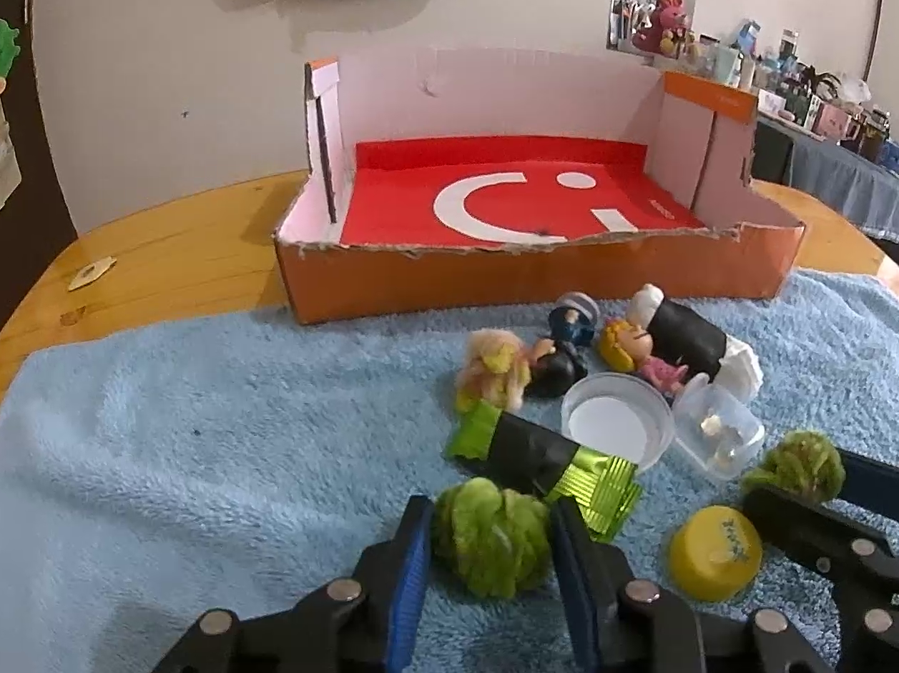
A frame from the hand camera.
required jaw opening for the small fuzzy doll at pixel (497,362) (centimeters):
2.5
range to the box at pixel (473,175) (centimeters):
31.4
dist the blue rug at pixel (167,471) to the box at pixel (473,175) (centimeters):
29.3
